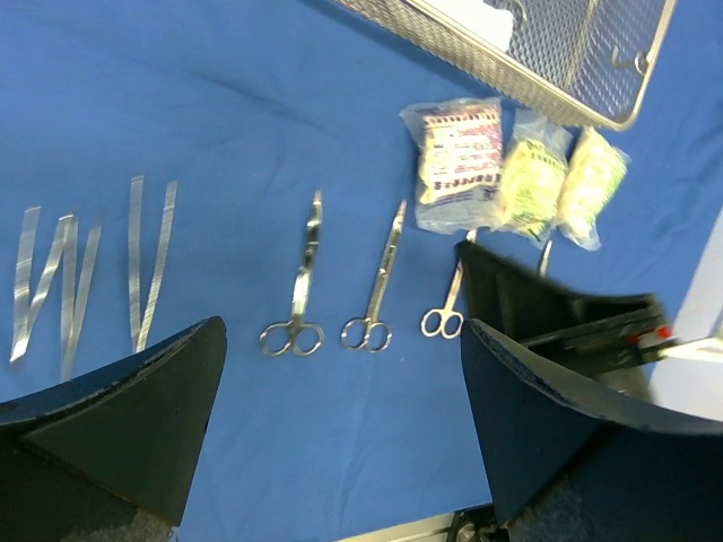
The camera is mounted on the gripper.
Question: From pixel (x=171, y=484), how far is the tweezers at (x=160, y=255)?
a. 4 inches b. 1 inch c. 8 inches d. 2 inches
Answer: c

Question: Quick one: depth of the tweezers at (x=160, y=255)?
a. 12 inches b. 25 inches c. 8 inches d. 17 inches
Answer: a

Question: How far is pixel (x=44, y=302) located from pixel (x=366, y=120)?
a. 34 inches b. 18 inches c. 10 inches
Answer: c

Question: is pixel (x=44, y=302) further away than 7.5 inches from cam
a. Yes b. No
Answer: a

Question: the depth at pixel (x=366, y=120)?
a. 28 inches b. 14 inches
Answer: b

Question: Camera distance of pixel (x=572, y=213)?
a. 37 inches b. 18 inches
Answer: b

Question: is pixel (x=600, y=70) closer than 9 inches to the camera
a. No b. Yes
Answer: a

